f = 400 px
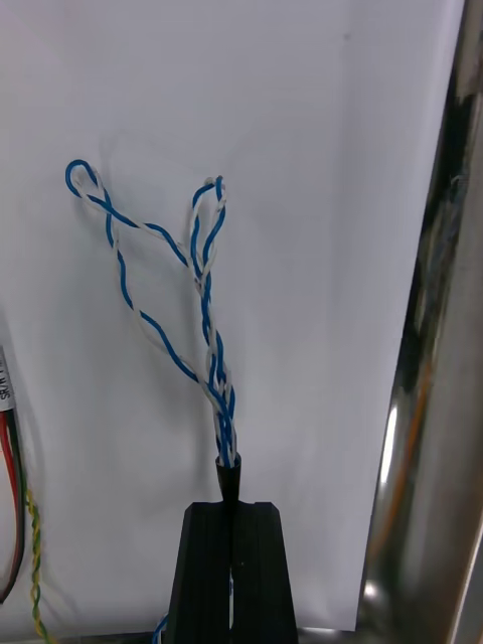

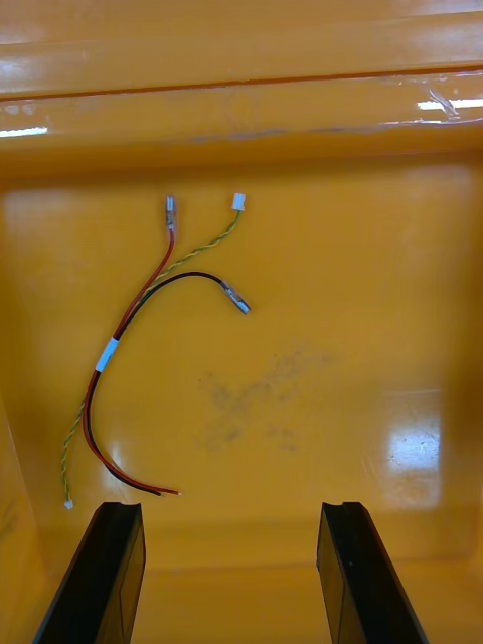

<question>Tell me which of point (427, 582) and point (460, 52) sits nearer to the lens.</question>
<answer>point (460, 52)</answer>
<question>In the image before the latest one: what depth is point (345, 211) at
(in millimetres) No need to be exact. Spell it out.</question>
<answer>one hundred three millimetres</answer>
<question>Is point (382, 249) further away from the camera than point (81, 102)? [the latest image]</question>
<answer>yep</answer>
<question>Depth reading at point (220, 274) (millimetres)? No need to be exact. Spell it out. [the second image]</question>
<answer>two hundred fourteen millimetres</answer>
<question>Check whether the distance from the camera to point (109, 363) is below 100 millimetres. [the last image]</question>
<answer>nope</answer>
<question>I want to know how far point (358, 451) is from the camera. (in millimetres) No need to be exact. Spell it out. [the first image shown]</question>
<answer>one hundred thirty-one millimetres</answer>
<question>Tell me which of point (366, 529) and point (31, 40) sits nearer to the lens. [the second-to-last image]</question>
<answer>point (31, 40)</answer>
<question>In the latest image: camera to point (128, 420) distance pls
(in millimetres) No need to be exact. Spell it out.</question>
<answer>two hundred forty-one millimetres</answer>
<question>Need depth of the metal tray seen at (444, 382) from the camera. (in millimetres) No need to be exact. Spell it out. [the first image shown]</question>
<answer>one hundred fifteen millimetres</answer>
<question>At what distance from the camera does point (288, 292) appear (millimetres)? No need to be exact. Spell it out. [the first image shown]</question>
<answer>one hundred nine millimetres</answer>
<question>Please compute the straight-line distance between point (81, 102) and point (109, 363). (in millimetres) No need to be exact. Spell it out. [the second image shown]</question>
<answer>one hundred forty millimetres</answer>
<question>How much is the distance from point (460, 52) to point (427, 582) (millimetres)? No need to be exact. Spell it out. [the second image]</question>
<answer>three hundred six millimetres</answer>
